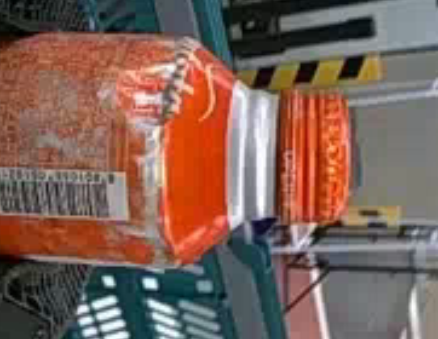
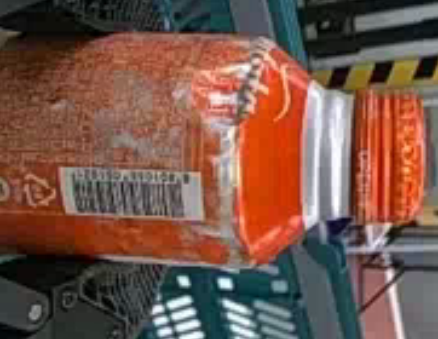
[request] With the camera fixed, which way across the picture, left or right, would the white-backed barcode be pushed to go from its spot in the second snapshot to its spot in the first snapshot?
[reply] Left.
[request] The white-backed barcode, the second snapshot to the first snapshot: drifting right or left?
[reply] Left.
